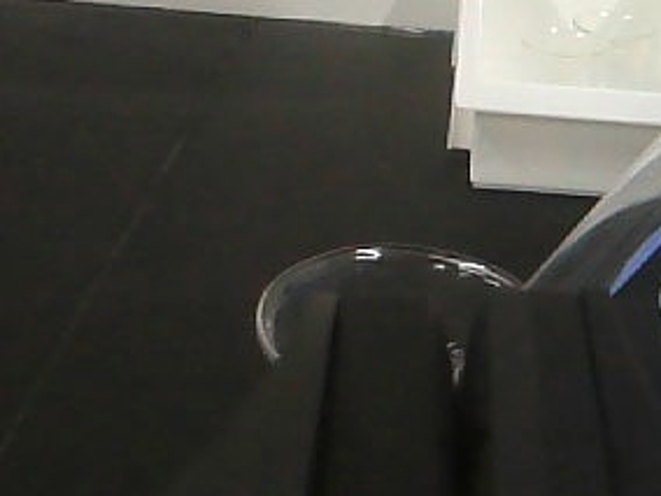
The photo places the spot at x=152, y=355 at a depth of 46.2 cm.
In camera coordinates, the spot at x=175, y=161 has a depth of 61.3 cm.
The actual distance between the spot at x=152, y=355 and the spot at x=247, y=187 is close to 14.6 cm.
